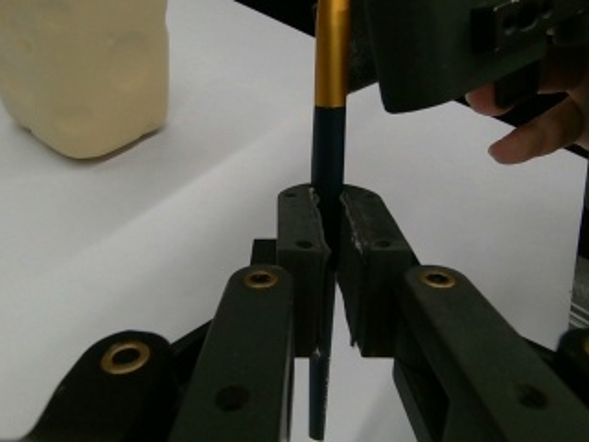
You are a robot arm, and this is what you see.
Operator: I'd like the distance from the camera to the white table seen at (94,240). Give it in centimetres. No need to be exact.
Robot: 22 cm
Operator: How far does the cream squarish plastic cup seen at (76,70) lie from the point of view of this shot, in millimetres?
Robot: 208 mm
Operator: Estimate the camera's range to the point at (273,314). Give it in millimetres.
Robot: 64 mm
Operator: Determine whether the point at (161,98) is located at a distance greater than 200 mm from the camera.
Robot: yes
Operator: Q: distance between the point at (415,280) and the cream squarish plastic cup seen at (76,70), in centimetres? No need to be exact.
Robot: 21 cm
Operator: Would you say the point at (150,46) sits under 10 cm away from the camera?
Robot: no
